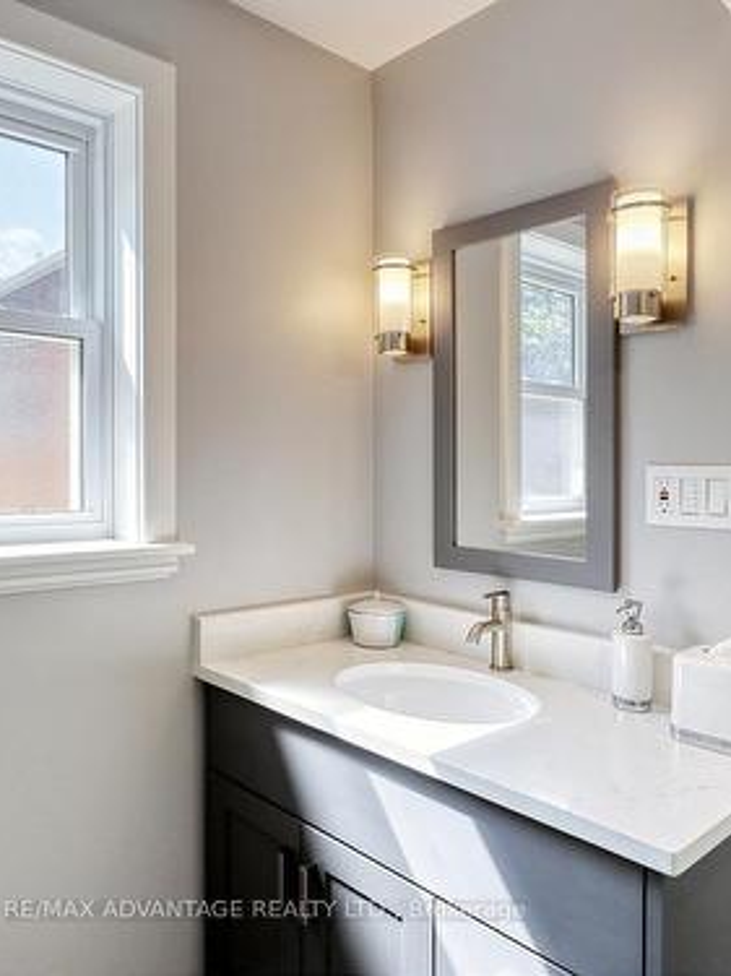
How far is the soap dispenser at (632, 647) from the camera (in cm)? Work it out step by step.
Edge pixels: (631, 597), (631, 711)
Actual size ≈ 20.3 cm
Size in the image = 711 - 597 = 114 px
Focal length ≈ 720 px
Depth = focal length * actual size / size in the image = 720 * 20.3 / 114 = 128.2 cm
